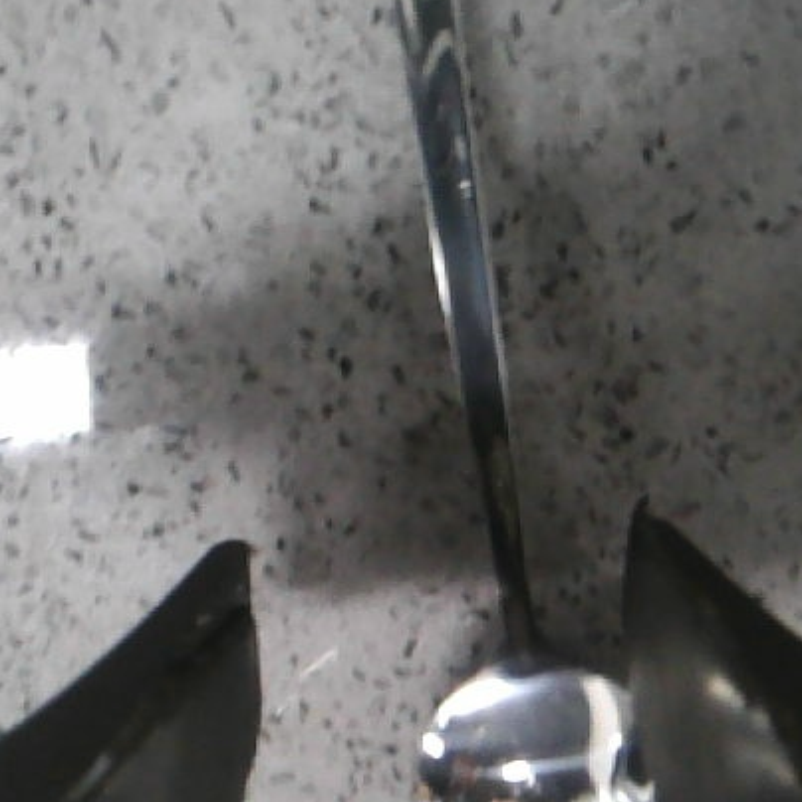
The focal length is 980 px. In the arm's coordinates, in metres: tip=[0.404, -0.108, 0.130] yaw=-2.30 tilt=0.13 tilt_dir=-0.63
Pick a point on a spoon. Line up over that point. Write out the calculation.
Spoon: pixel (529, 751)
Going straight down, the gripper lands at: (447, 533)
Gap right in the picture ≈ 0.011 m
Gap up in the picture ≈ -0.033 m
Picture right, in the arm's axes = (cos(yaw), sin(yaw)) = (cos(-2.30), sin(-2.30)) = (-0.666, -0.746)
Picture up, in the arm's axes = (-sin(yaw), cos(yaw)) = (0.746, -0.666)
Move = gap right × picture right + gap up × picture up = 0.011 × (-0.666, -0.746) + (-0.033) × (0.746, -0.666) = (-0.032, 0.014) m
Target = tip + move = (0.404, -0.108) + (-0.032, 0.014) = (0.372, -0.094) m
Distance to move = √((-0.032)² + 0.014²) = 0.035 m
Already lined up (within 0.02 m)? 0.035 ≥ 0.02, so no
